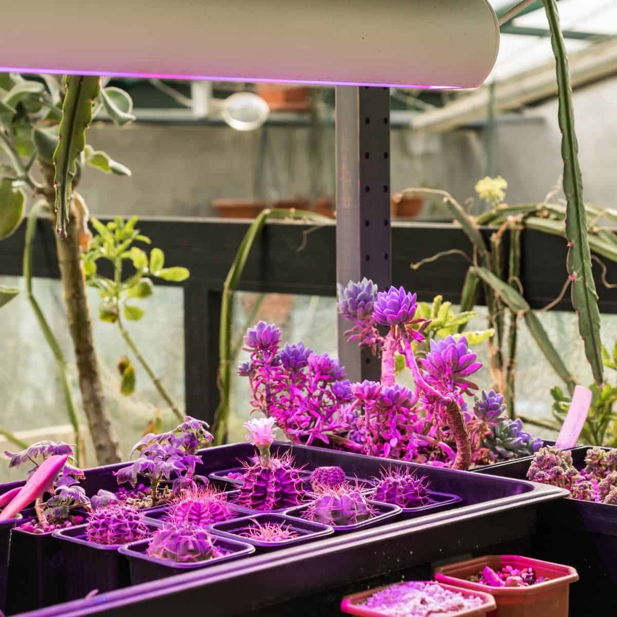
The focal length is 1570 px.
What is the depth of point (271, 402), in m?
1.289
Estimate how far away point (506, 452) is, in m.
1.265
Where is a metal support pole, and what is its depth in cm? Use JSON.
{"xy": [361, 204], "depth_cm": 134.7}
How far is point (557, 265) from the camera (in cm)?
181.2
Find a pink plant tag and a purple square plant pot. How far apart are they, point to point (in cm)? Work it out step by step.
Pink plant tag: pixel (574, 418), depth ≈ 130.0 cm
Purple square plant pot: pixel (172, 568), depth ≈ 98.5 cm
Offset in the image plane ≈ 31.3 cm
Depth offset = 130.0 - 98.5 = 31.5 cm
Total distance = √(offset in the image plane² + depth offset²) = √(31.3² + 31.5²) = 44.4 cm
